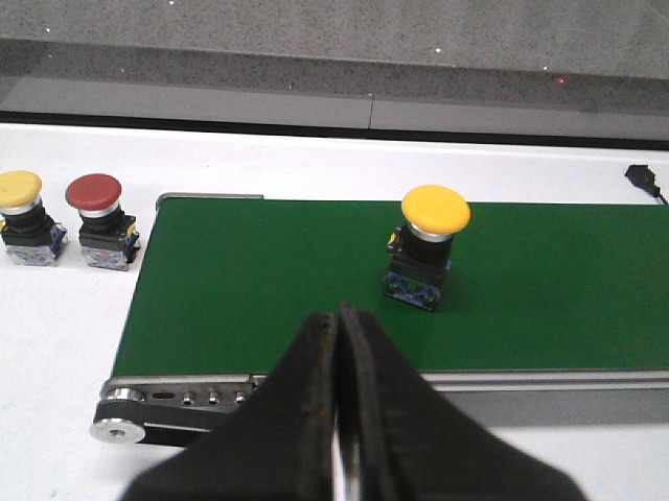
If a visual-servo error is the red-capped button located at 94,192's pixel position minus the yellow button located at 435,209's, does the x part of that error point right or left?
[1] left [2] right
[1]
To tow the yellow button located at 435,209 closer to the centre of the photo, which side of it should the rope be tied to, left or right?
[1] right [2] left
[2]
